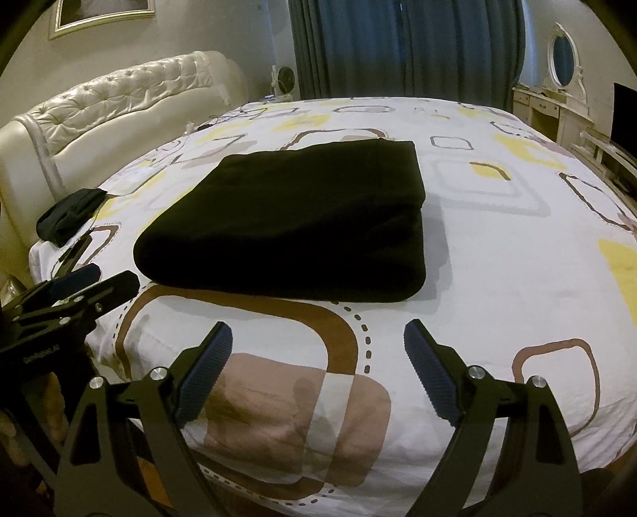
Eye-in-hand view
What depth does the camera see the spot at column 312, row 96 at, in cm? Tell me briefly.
The spot at column 312, row 96 is at a depth of 264.0 cm.
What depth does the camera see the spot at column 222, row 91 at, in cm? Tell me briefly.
The spot at column 222, row 91 is at a depth of 132.6 cm.
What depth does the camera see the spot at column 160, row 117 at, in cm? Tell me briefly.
The spot at column 160, row 117 is at a depth of 93.7 cm.
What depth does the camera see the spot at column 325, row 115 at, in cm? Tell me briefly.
The spot at column 325, row 115 is at a depth of 85.2 cm.
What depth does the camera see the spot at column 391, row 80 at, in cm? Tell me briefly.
The spot at column 391, row 80 is at a depth of 225.2 cm.
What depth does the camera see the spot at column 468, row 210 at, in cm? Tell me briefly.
The spot at column 468, row 210 is at a depth of 28.4 cm.
